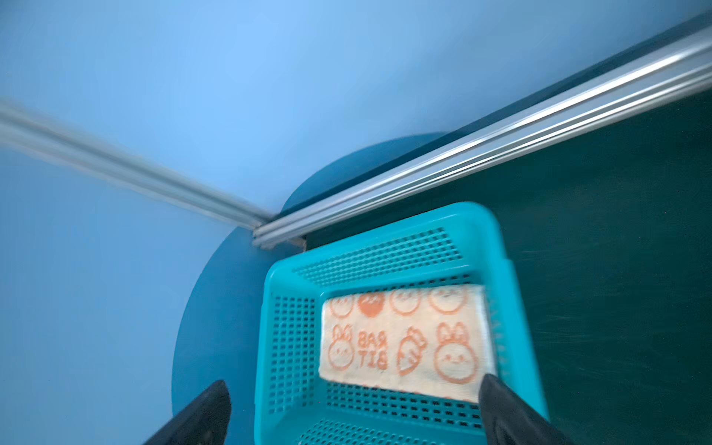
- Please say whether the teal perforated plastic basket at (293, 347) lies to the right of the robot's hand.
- Nope
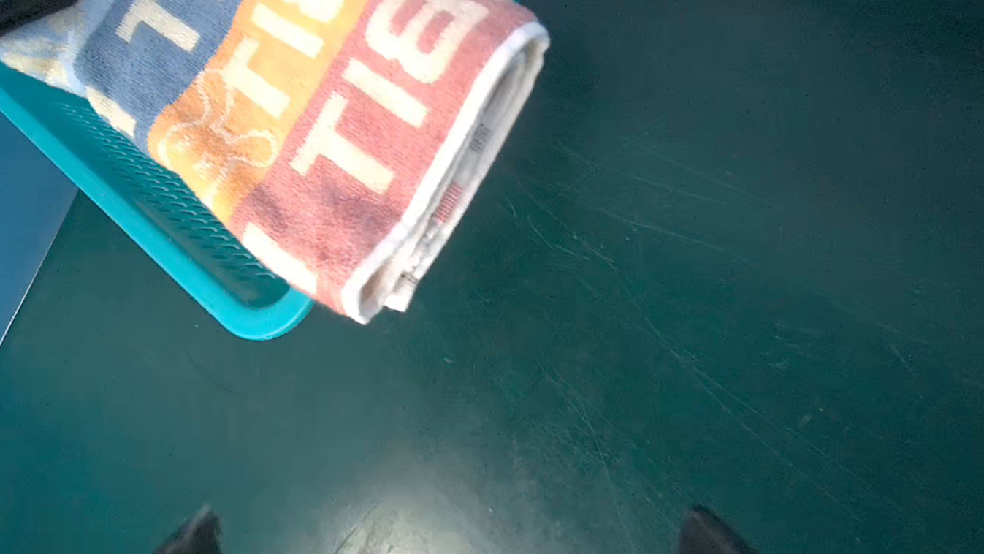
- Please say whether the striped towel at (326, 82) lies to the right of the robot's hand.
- Nope
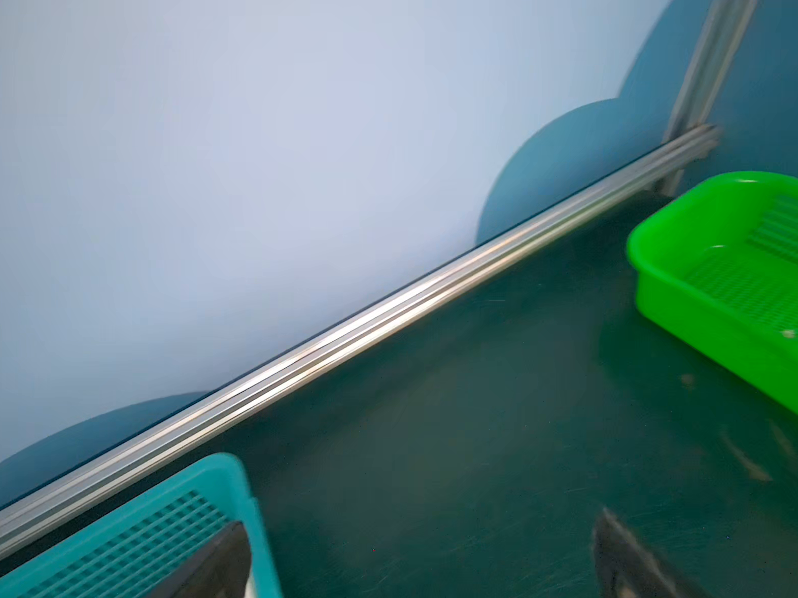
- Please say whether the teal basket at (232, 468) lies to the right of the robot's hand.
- Nope
